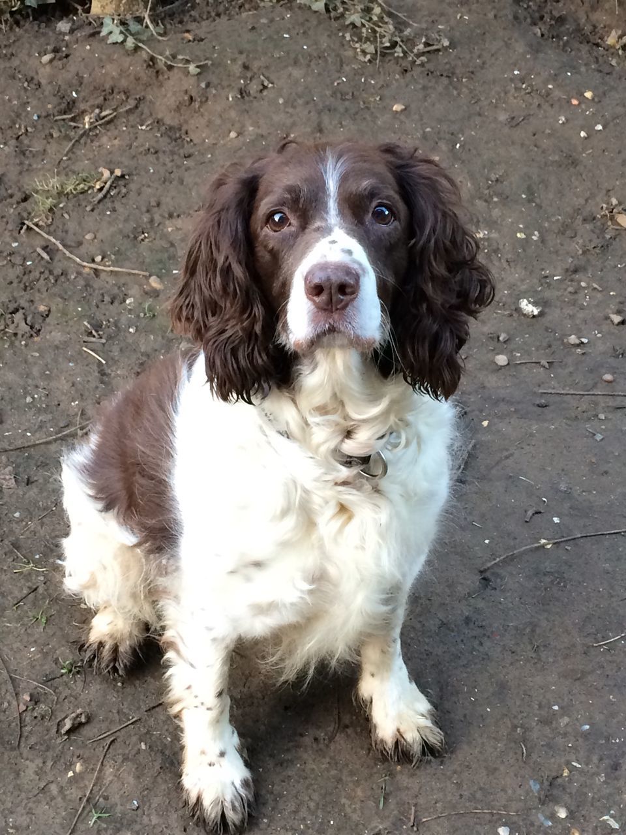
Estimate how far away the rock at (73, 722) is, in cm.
292.5
